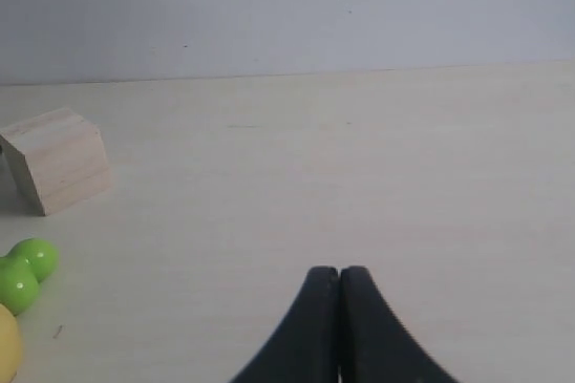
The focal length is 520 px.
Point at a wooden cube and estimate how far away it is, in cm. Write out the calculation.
Position in the image: (55, 150)
Edges: (42, 116), (73, 203)
Apparent span = √((73 - 42)² + (203 - 116)²) = 92 px
Physical span ≈ 8.1 cm
Distance from the camera = focal length × physical span / apparent span = 520 × 8.1 / 92 = 45.8 cm
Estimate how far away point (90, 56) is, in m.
0.663
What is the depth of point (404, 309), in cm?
35.0
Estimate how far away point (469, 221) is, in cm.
42.7
